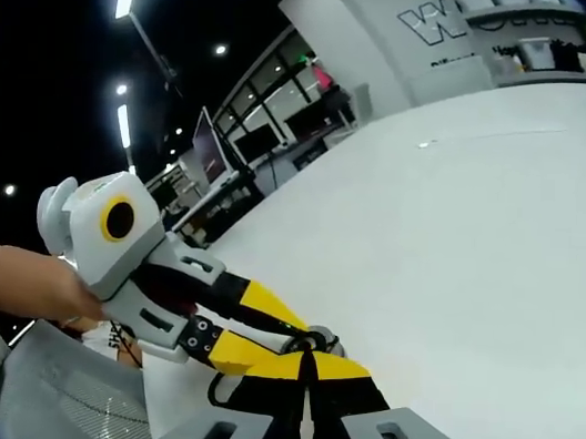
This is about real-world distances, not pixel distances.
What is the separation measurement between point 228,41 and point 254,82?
1.078 m

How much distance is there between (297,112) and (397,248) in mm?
3044

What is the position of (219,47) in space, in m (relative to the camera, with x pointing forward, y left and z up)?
(2.376, 1.003, 2.293)

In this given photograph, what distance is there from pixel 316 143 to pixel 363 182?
1.806 meters

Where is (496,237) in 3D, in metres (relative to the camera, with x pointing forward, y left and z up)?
(0.128, -0.154, -0.011)

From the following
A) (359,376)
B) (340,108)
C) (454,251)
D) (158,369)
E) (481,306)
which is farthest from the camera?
(340,108)

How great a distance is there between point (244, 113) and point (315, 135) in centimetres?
245.5

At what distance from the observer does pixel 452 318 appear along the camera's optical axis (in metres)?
0.106

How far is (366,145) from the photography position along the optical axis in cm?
62.1

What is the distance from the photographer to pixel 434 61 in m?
1.500

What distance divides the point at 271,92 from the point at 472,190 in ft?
12.516

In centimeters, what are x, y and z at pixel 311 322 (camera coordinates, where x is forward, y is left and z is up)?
(17.4, -1.4, -8.1)

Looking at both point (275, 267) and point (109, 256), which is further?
point (275, 267)

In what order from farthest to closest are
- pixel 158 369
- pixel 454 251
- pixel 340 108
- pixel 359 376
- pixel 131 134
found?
1. pixel 131 134
2. pixel 340 108
3. pixel 158 369
4. pixel 454 251
5. pixel 359 376

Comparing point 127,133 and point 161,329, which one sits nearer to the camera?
point 161,329

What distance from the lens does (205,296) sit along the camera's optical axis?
154 mm

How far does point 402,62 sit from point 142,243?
2.354 m

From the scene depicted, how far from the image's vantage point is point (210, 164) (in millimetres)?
805

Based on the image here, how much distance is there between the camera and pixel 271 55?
2951 mm

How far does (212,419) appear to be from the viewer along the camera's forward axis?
44 millimetres

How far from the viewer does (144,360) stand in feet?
0.835

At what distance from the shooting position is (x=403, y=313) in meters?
0.132

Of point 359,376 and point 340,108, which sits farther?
point 340,108
